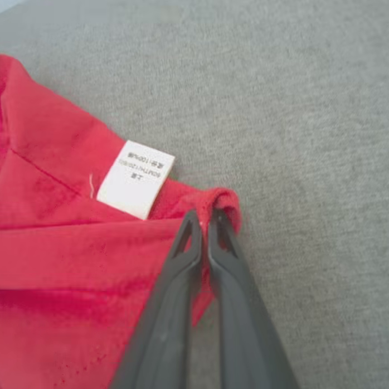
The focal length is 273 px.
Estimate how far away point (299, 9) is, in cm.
16.3
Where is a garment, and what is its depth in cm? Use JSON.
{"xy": [24, 239], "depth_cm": 12.7}
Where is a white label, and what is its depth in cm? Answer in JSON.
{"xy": [136, 178], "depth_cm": 13.5}
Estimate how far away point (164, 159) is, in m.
0.139
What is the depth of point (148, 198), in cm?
13.1
